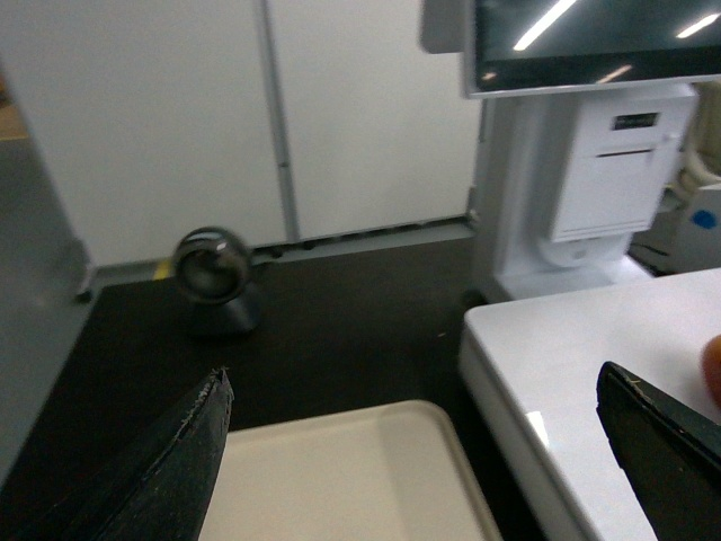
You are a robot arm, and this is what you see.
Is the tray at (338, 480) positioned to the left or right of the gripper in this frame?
Left
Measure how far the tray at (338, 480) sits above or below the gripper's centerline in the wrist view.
287 mm down
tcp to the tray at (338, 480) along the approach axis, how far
181 mm
